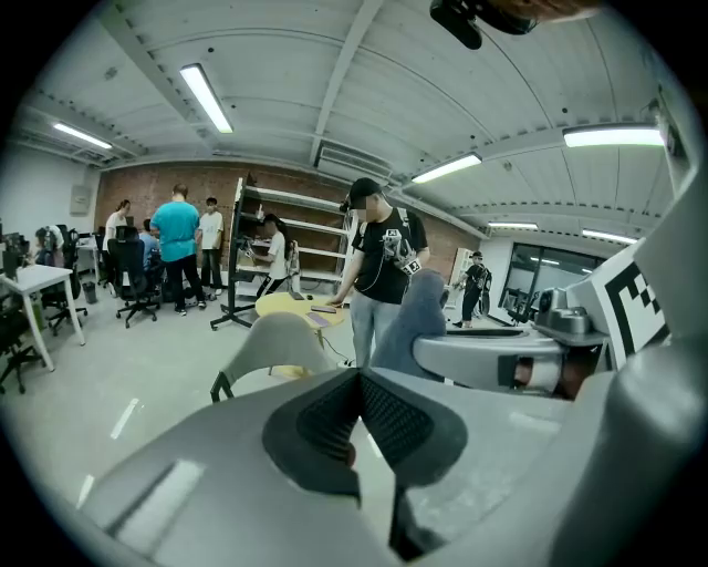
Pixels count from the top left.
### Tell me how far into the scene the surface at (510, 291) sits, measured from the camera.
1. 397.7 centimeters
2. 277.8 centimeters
1.

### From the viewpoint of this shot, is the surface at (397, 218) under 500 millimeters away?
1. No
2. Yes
1.

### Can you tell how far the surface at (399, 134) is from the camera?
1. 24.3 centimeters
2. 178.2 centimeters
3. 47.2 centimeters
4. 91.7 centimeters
2.

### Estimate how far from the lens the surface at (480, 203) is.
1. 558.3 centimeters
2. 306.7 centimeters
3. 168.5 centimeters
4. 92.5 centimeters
2.

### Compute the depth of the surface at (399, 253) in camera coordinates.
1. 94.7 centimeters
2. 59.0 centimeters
1.

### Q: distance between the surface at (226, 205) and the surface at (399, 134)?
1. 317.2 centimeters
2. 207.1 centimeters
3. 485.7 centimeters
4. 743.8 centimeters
1.

